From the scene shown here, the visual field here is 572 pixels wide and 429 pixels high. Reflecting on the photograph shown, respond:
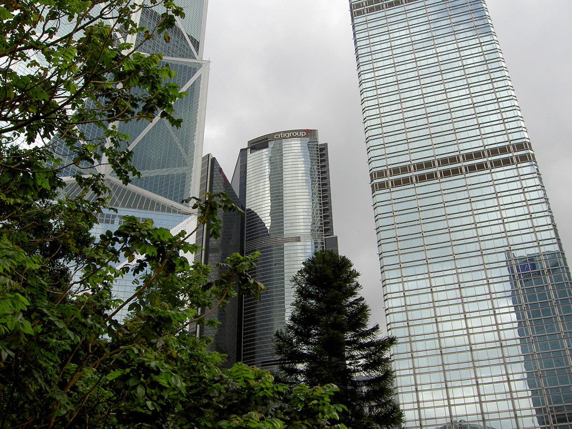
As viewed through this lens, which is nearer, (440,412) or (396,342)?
(396,342)

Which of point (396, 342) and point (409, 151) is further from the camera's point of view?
point (409, 151)

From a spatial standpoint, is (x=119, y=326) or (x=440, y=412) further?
(x=440, y=412)

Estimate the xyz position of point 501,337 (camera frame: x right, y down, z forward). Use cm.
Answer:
(2831, 1619, 6044)

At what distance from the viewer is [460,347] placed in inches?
2403

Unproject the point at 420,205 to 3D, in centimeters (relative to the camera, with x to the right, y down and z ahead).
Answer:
(2073, -135, 7069)

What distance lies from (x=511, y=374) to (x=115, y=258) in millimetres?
63920

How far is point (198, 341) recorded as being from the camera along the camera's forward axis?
19312 millimetres

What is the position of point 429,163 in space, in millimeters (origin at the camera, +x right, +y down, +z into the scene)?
(23002, -8243, 73625)

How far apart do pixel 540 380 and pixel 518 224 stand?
21.1 metres

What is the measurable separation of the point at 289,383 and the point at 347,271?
5921 mm

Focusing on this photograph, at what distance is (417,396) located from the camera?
59500 mm

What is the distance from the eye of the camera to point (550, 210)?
216 ft

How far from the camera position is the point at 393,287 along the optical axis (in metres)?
66.4

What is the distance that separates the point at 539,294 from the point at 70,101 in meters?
68.1

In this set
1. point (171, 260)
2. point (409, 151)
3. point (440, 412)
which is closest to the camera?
point (171, 260)

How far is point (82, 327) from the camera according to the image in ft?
17.1

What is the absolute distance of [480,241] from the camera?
2613 inches

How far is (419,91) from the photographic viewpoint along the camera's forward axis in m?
78.1

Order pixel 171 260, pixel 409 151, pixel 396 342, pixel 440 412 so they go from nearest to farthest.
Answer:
pixel 171 260 < pixel 396 342 < pixel 440 412 < pixel 409 151

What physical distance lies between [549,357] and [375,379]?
48.7 m

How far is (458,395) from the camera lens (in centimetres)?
5869

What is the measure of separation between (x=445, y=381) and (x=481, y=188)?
2890cm
